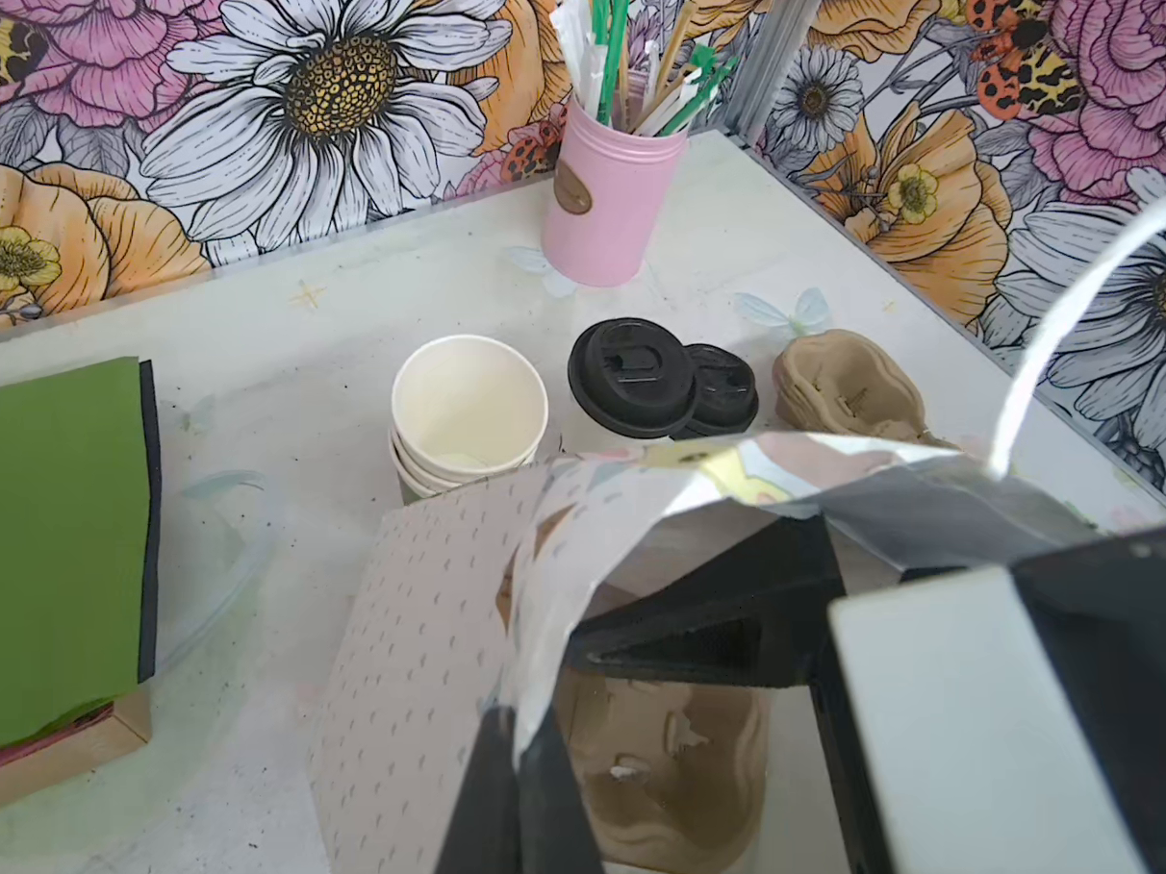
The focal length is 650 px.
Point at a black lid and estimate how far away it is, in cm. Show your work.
Location: (630, 363)
Edge pixels: (569, 377), (696, 377)
Apparent size = 696 - 569 = 127 px
True size ≈ 8.4 cm
Distance from the camera = focal length · true size / apparent size = 650 · 8.4 / 127 = 43.0 cm
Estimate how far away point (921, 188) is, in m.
0.753
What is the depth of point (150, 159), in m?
0.512
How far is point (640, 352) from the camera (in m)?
0.431
